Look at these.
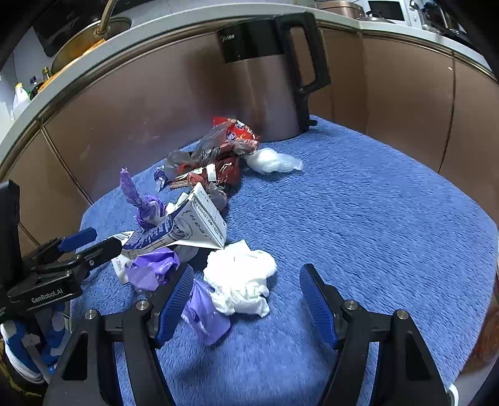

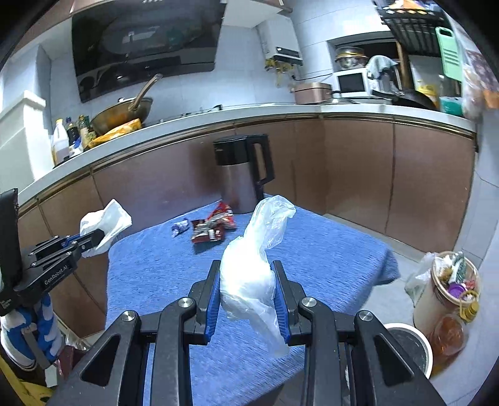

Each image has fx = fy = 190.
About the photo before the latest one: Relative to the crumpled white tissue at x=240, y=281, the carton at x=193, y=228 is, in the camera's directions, 4.0 centimetres to the left, 3.7 centimetres up and 2.4 centimetres forward.
